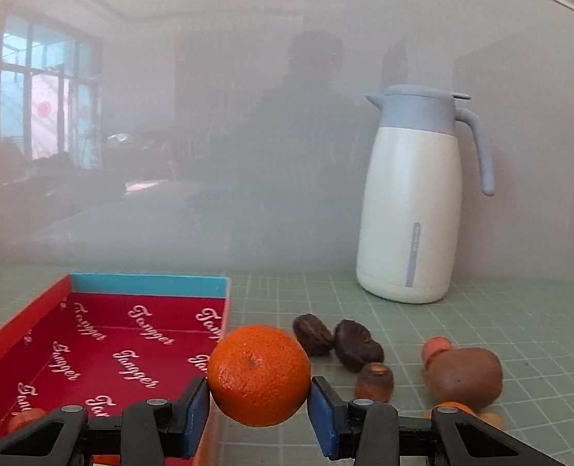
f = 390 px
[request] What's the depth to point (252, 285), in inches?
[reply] 19.3 in
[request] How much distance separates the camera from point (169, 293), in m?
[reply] 0.351 m
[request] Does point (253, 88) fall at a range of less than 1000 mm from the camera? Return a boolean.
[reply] True
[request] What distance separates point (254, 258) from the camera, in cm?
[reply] 57.6 cm
